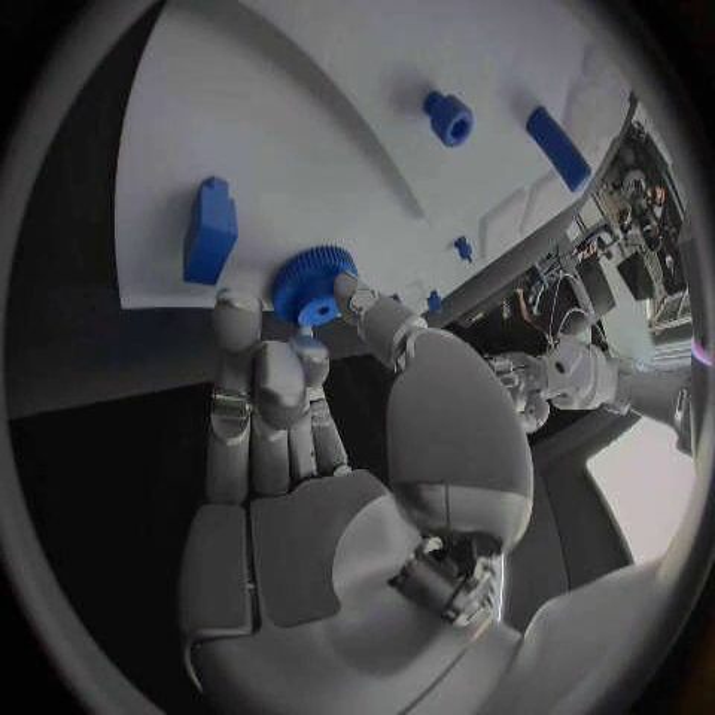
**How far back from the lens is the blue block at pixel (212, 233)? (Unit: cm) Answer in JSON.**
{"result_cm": 4}

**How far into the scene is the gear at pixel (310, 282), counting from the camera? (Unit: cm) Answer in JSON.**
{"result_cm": 11}

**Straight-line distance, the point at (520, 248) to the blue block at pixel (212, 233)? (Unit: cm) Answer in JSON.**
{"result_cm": 44}

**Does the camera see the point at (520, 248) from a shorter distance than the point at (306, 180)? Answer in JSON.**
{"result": false}

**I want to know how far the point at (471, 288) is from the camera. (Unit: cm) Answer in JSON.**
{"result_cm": 38}

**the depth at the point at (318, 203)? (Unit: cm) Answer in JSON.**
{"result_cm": 8}

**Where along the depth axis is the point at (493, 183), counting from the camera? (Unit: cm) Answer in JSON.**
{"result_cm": 11}

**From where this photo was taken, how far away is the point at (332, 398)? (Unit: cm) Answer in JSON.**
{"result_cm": 80}

